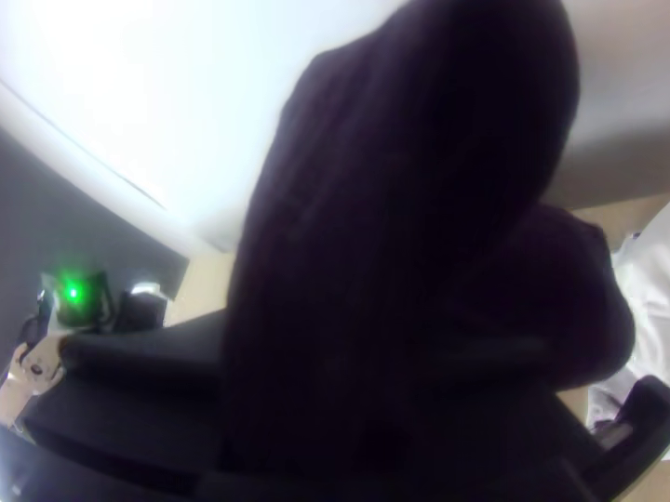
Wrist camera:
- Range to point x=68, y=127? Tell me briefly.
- The estimated depth of point x=68, y=127 from the camera is 718 mm.
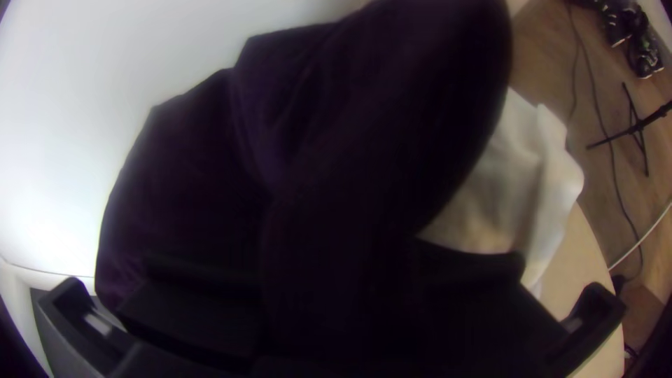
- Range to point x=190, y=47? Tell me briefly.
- The estimated depth of point x=190, y=47 from the camera is 333 mm.
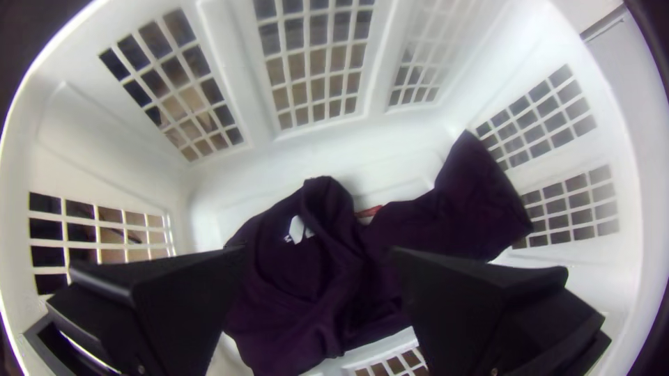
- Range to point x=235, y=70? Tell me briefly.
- The estimated depth of point x=235, y=70 from the camera is 159 mm.
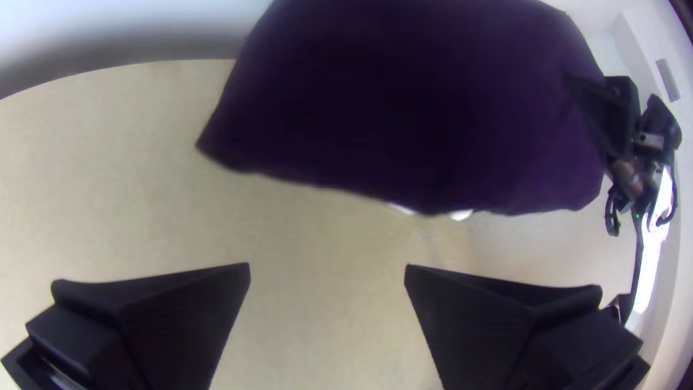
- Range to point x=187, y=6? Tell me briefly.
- The estimated depth of point x=187, y=6 from the camera is 299 mm.
